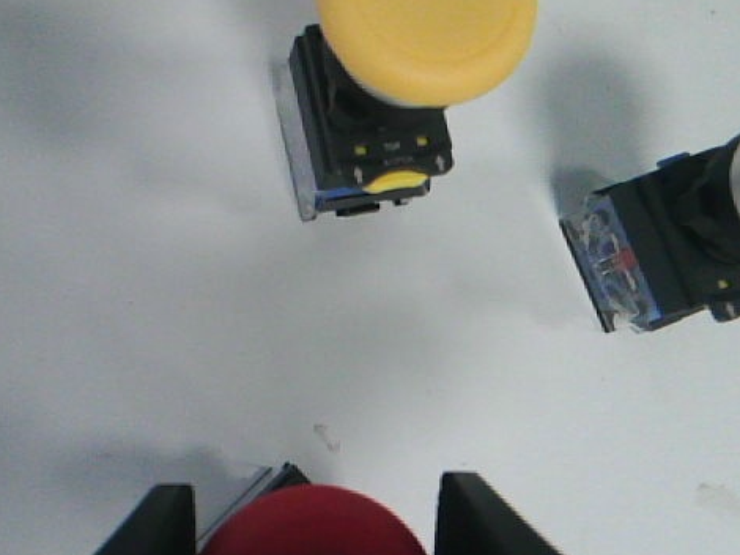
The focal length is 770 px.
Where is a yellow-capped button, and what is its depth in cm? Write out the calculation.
Pixel: (422, 44)
Edge pixels: (331, 46), (528, 46)
Span in pixels = 528 - 331 = 197 px
Physical span ≈ 3.6 cm
Distance = focal length * physical span / span in pixels = 770 * 3.6 / 197 = 14.1 cm
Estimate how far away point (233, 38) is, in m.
0.216
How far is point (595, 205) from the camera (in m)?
0.192
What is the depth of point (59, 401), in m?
0.194
